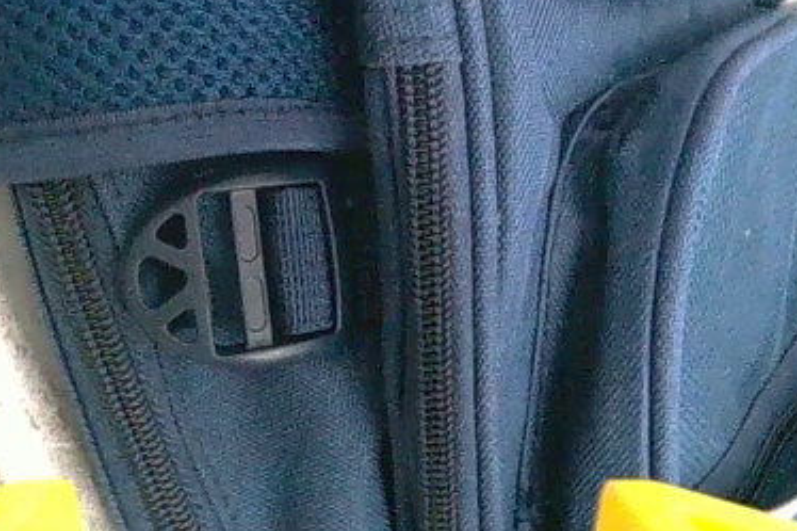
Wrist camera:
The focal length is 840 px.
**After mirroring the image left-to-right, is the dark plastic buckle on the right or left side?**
right

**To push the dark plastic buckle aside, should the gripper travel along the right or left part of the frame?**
left

